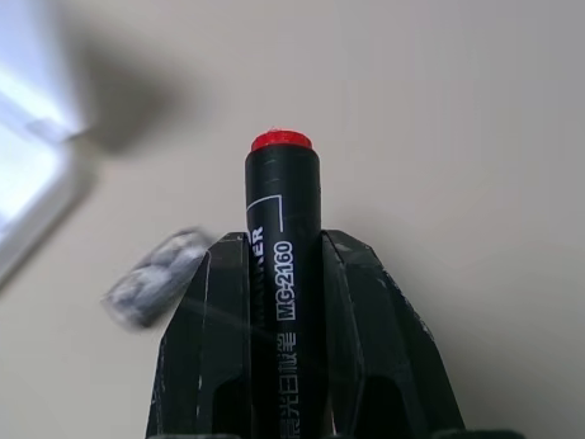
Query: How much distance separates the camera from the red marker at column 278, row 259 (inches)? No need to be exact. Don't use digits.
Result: five inches
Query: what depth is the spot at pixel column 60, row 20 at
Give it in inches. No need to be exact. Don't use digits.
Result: ten inches
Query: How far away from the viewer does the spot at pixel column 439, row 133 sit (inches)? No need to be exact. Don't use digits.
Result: nine inches
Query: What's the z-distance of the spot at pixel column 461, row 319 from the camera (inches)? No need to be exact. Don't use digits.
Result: eight inches
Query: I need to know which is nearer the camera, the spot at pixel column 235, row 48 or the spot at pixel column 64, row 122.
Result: the spot at pixel column 64, row 122
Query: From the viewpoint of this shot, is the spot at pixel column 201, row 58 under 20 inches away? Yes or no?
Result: yes
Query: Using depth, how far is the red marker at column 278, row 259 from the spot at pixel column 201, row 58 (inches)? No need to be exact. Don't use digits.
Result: seven inches
